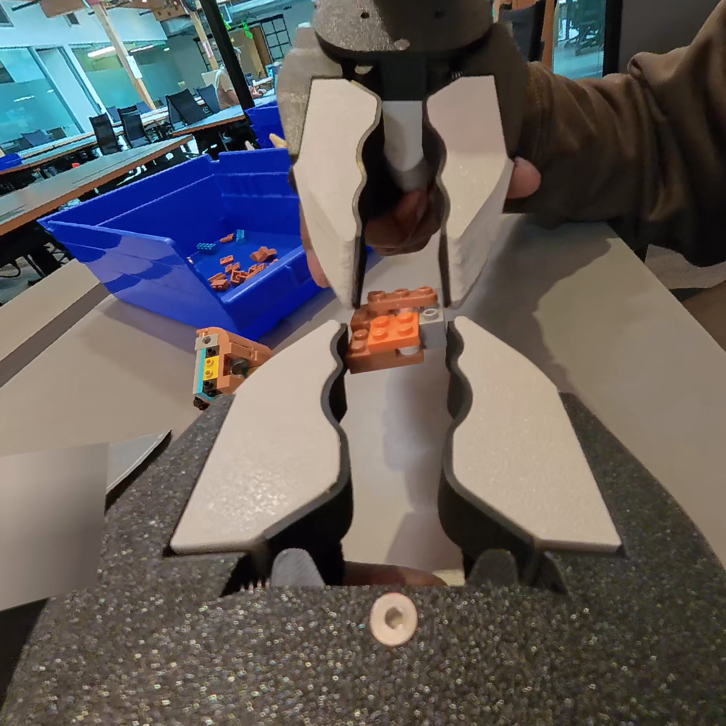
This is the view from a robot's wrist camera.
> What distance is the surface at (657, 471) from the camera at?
6.6 in or so.
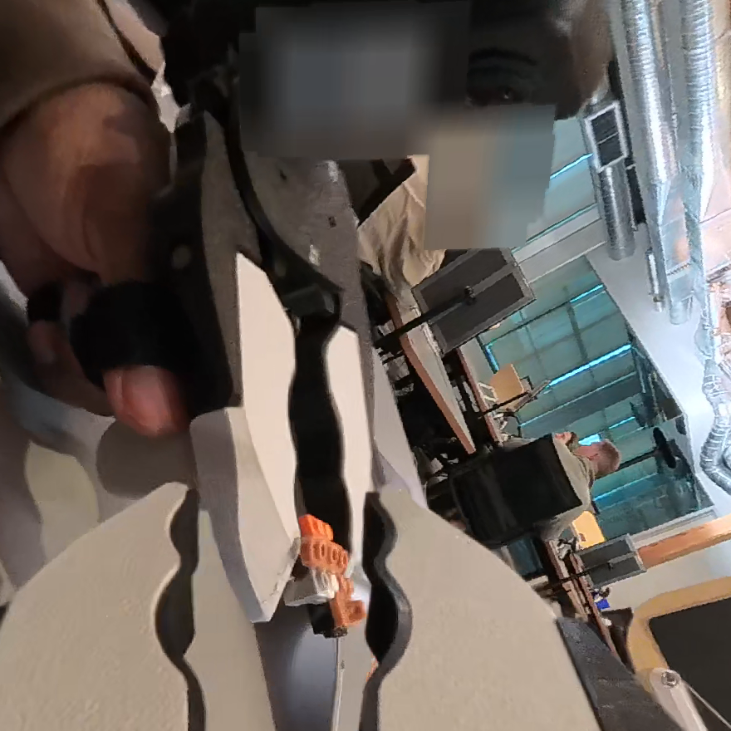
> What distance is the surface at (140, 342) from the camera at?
6.7 in or so.
